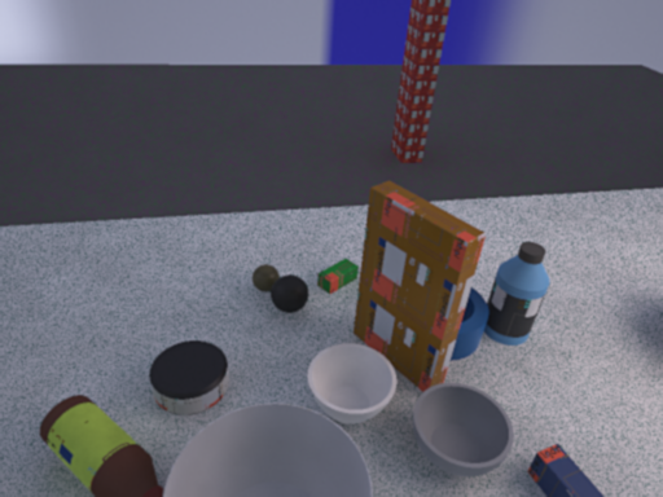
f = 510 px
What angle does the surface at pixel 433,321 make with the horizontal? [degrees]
90 deg

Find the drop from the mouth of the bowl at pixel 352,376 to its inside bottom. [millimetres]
45 millimetres

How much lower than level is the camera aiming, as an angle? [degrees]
35 deg

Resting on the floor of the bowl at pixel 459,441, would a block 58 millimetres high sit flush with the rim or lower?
no

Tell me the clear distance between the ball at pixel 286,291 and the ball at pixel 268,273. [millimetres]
8 millimetres

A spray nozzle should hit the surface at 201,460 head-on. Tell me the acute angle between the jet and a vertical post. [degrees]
79 deg

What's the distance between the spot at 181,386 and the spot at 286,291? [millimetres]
182 millimetres

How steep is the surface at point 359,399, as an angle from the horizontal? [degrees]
1 deg

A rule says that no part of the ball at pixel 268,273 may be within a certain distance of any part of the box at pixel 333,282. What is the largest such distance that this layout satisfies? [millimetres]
55 millimetres

